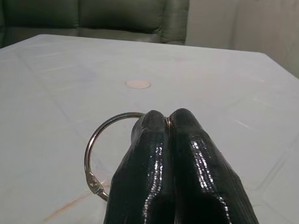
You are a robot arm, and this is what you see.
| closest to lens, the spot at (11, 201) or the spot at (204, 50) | The spot at (11, 201) |
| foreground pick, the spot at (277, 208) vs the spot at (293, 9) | The spot at (277, 208) |
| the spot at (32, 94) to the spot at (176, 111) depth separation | 29.4 centimeters |
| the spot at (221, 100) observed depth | 43.5 centimeters |
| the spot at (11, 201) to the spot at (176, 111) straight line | 18.1 centimeters |
